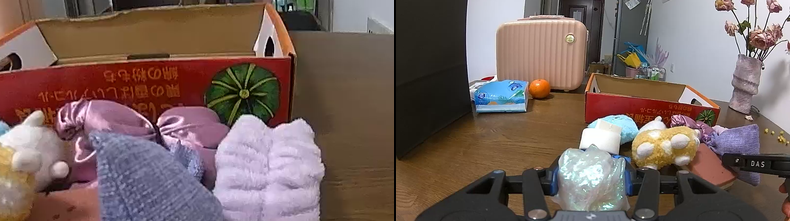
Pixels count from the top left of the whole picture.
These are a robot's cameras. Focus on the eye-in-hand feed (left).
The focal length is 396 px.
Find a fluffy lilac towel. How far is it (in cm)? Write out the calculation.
Position in the image: (267, 187)
Edge pixels: (214, 183), (320, 191)
Span in the image = sqrt((320 - 214)^2 + (191 - 183)^2) = 106 px
True span ≈ 5.5 cm
Distance from the camera = focal length * true span / span in the image = 396 * 5.5 / 106 = 20.5 cm
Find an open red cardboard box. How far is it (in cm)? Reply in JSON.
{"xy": [112, 87], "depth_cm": 30.9}
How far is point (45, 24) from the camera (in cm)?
52.2
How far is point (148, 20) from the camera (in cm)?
50.0
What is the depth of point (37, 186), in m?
0.195
